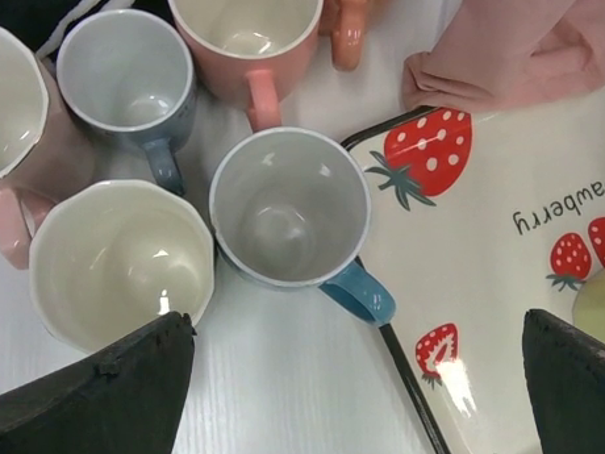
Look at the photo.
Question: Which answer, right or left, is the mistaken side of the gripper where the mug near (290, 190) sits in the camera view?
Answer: Right

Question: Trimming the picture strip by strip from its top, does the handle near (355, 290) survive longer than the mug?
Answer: Yes

